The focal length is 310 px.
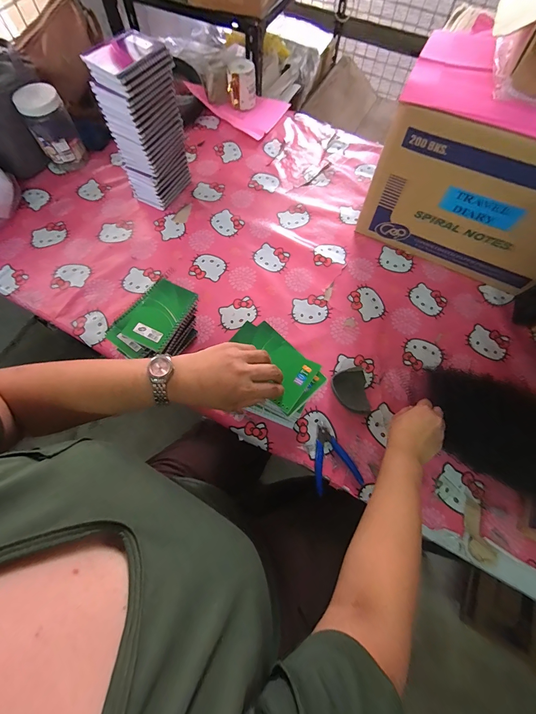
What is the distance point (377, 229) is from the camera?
2.387 feet

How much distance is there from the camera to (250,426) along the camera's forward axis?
1.889 ft

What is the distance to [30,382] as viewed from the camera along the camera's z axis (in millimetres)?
341

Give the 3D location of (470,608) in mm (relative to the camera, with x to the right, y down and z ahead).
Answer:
(593, 739, 898)

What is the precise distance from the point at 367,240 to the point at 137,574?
2.529 ft

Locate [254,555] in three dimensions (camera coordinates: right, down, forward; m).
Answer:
(-0.013, 0.188, 0.289)

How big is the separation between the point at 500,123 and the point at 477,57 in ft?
0.43

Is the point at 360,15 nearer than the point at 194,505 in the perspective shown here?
No

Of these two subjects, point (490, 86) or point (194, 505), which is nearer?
point (194, 505)

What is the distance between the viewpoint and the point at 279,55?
1.15 metres

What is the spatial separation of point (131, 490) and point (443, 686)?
1451 mm

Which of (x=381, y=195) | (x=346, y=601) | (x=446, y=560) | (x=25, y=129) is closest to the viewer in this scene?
(x=346, y=601)

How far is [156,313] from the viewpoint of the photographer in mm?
549

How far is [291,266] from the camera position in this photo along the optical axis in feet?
2.37

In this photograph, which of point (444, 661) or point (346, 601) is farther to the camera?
point (444, 661)

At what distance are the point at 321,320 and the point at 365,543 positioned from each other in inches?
16.85

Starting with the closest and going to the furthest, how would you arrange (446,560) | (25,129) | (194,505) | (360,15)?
1. (194,505)
2. (25,129)
3. (446,560)
4. (360,15)

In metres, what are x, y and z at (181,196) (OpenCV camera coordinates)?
(-0.223, -0.416, 0.793)

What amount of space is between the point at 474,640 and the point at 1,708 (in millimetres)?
1487

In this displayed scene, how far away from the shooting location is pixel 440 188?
0.58 metres

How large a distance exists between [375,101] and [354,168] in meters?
0.96

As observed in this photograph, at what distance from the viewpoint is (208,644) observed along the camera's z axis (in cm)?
19.2

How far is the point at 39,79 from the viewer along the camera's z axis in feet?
2.43
